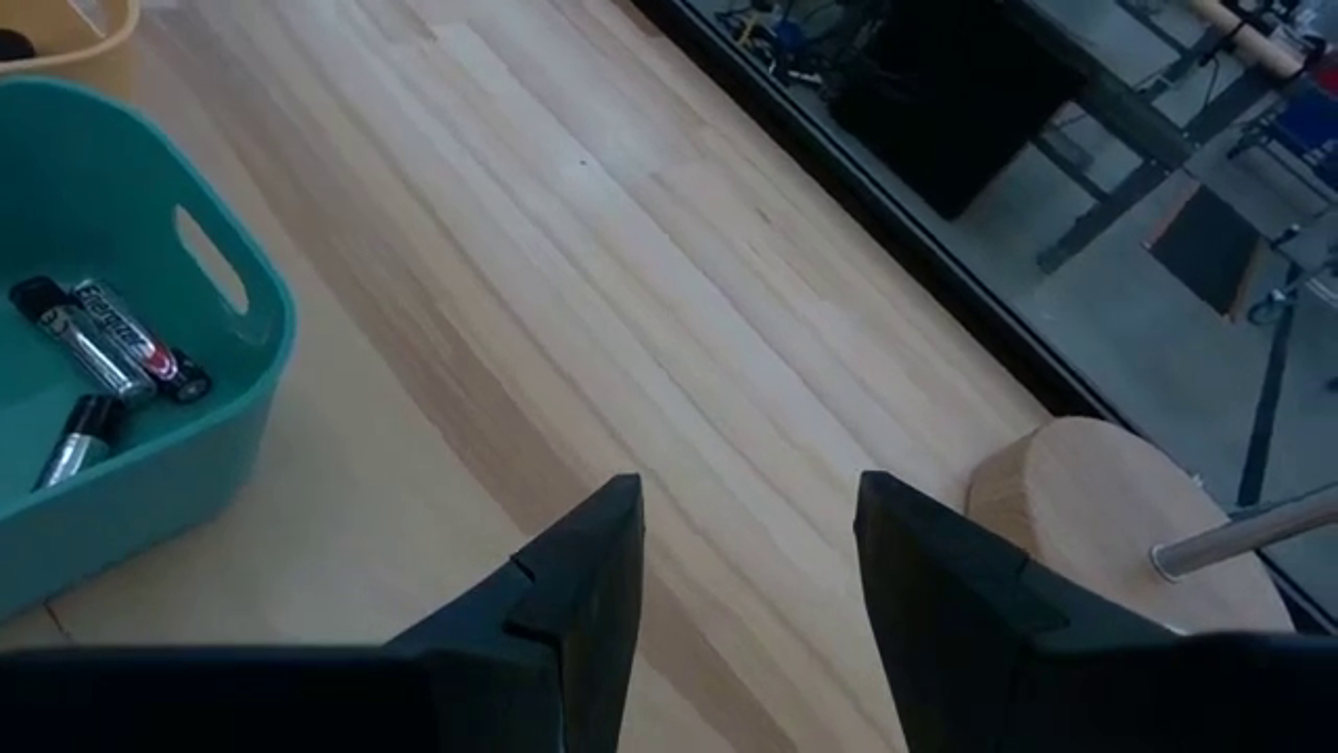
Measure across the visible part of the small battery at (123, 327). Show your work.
Physical size ≈ 4.5 cm
Edge pixels: (76, 284), (200, 397)
Apparent size = √((200 − 76)² + (397 − 284)²) = 168 px
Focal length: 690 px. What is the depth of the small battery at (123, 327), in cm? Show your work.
Depth = focal length × physical size ÷ apparent size = 690 × 4.5 ÷ 168 = 18.5 cm
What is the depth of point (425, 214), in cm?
26.5
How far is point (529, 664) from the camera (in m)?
0.06
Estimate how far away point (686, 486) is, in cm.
24.4
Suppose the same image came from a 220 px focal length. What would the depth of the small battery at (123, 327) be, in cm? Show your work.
Depth = focal length × physical size ÷ apparent size = 220 × 4.5 ÷ 168 = 5.9 cm
